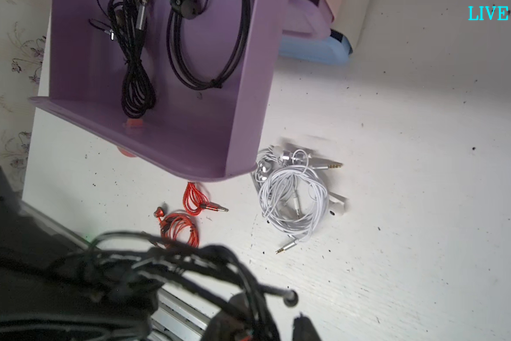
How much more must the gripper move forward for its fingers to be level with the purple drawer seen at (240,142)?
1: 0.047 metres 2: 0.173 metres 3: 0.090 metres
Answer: 3
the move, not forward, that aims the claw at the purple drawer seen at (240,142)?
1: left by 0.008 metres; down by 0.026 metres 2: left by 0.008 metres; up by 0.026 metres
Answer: 2
